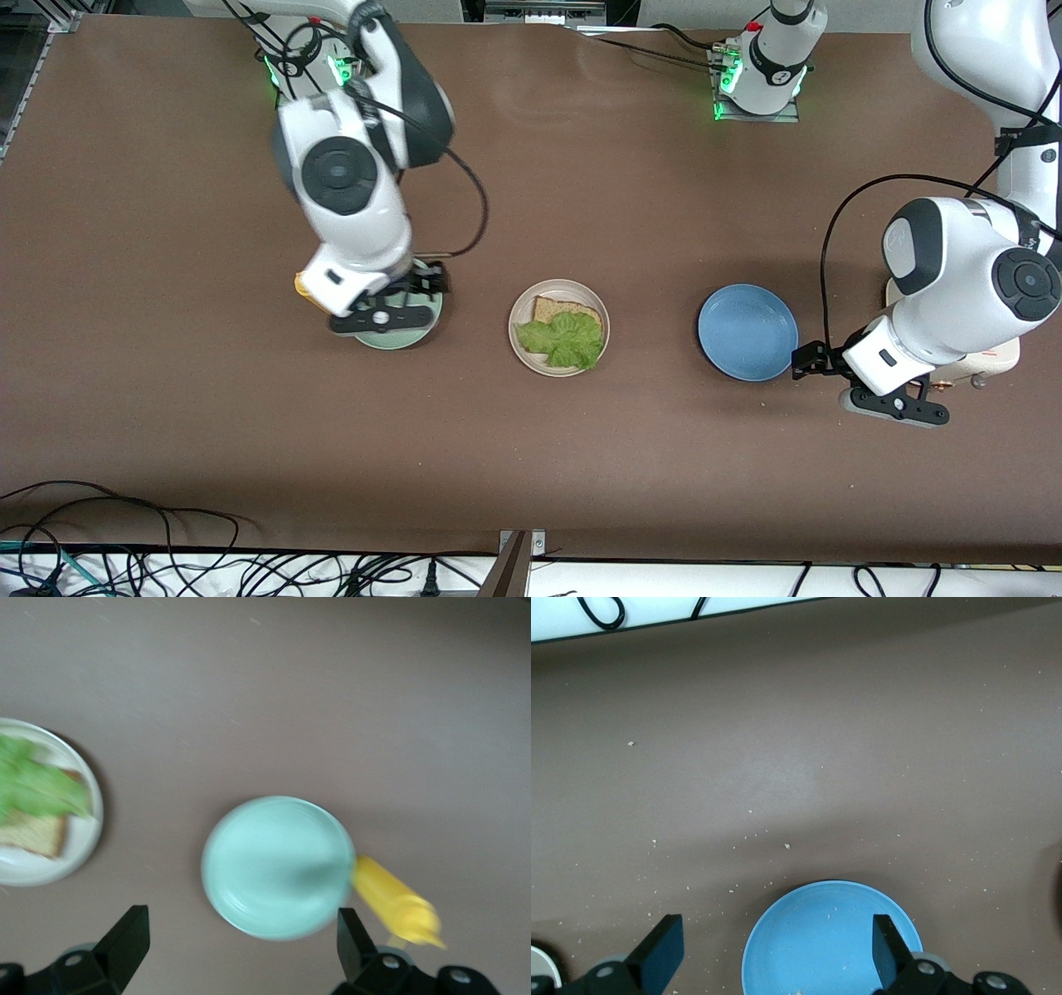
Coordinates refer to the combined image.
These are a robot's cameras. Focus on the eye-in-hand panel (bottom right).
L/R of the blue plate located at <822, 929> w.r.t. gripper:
right
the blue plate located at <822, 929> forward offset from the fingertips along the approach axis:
19.0 centimeters
